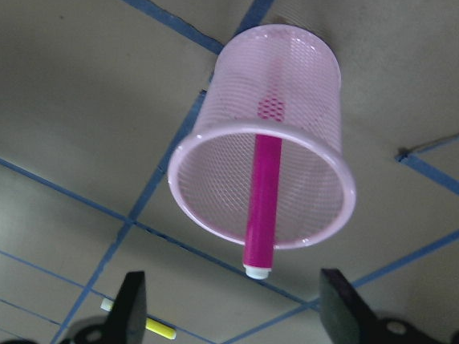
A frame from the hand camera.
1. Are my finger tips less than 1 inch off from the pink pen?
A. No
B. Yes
A.
